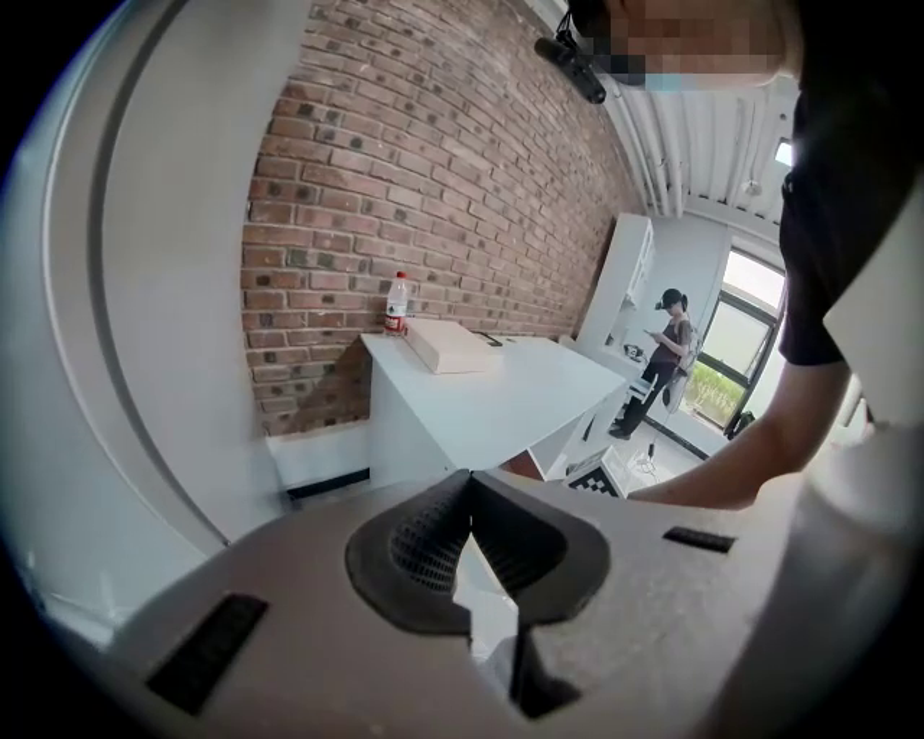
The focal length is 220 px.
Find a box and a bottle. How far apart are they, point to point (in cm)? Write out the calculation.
Box: pixel (448, 347), depth ≈ 63.1 cm
Bottle: pixel (396, 312), depth ≈ 68.3 cm
Difference in the image plane ≈ 21.5 cm
Depth difference = 68.3 − 63.1 = 5.2 cm
Total distance = √(difference in the image plane² + depth difference²) = √(21.5² + 5.2²) = 22.1 cm
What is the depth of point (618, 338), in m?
2.182
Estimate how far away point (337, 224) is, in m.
0.502
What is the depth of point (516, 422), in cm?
49.2
